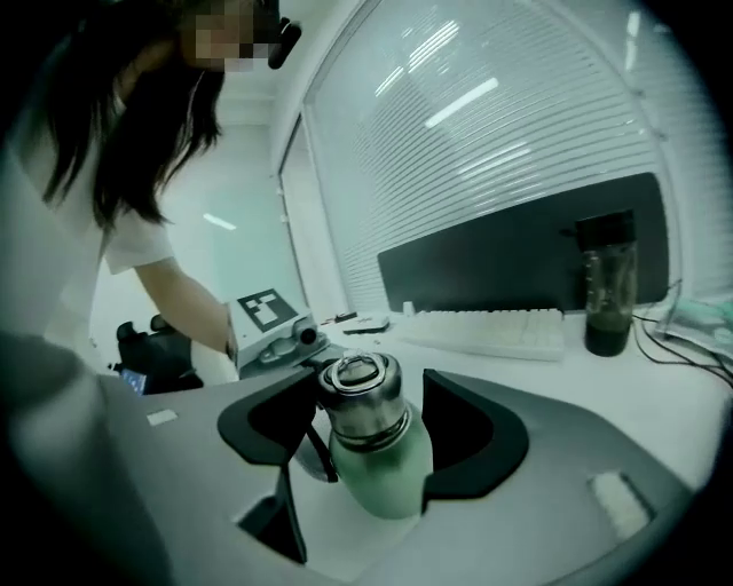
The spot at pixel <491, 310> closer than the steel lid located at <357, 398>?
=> no
